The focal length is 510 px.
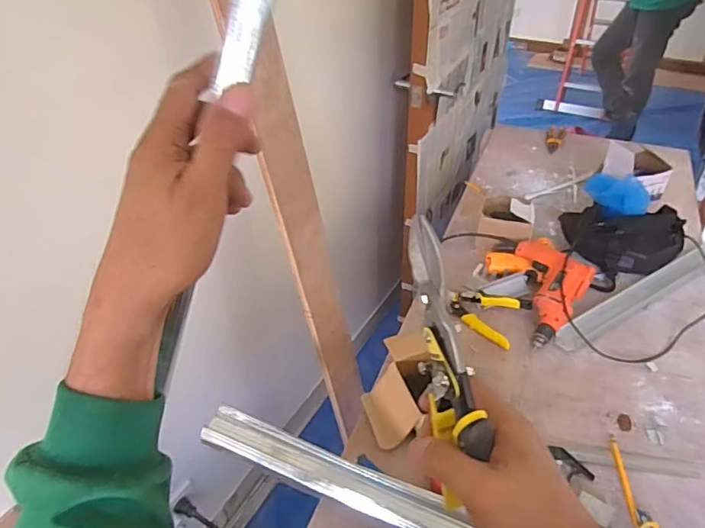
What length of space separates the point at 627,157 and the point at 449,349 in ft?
3.868

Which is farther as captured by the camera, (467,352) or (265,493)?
(265,493)

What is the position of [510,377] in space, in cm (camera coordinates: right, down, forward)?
(29.2, 21.0, 95.2)

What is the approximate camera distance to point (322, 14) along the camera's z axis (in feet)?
4.057

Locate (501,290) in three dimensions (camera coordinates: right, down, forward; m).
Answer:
(0.322, 0.057, 1.108)

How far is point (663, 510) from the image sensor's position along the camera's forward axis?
758mm

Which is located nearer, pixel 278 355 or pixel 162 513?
pixel 162 513

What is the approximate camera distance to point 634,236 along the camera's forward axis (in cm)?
114.2

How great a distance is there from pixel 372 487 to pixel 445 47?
1.011 meters

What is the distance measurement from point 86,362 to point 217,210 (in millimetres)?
110

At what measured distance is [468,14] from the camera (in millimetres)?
1325

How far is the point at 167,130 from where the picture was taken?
0.999 feet

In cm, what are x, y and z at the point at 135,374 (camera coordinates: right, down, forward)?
(-12.6, 6.4, 29.7)

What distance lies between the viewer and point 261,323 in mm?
1223

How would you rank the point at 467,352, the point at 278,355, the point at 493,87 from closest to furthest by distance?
the point at 467,352
the point at 278,355
the point at 493,87

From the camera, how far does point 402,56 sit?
1.401m

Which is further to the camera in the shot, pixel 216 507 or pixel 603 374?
pixel 216 507

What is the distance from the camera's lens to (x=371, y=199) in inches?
63.44

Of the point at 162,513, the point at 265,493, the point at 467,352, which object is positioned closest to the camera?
the point at 162,513

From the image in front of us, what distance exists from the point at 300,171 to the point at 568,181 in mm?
887

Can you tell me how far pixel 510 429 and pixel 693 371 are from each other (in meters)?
0.822

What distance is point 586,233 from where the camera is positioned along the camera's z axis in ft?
3.736

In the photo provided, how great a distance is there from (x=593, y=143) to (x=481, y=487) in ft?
4.961
